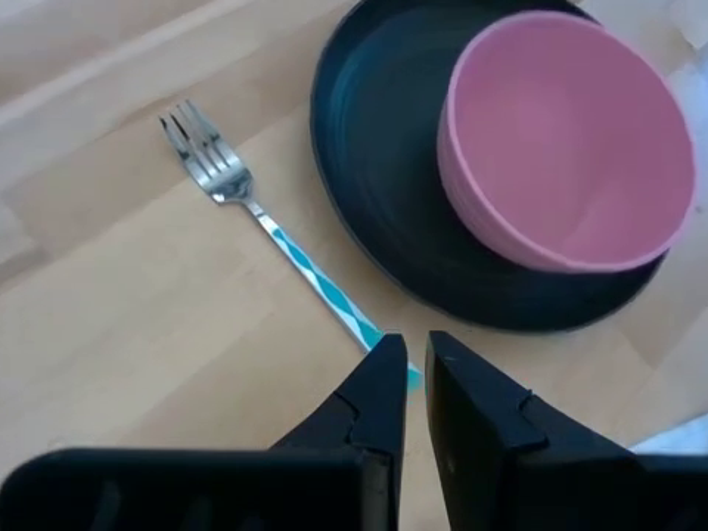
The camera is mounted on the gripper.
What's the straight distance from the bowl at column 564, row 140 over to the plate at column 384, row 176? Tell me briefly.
About 0.125 m.
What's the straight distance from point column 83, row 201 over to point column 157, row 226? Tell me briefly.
About 0.042 m.
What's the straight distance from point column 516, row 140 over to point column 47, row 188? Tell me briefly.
About 0.284 m.
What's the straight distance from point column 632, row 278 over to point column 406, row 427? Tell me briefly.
About 0.167 m.
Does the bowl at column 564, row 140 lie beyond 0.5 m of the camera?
No.
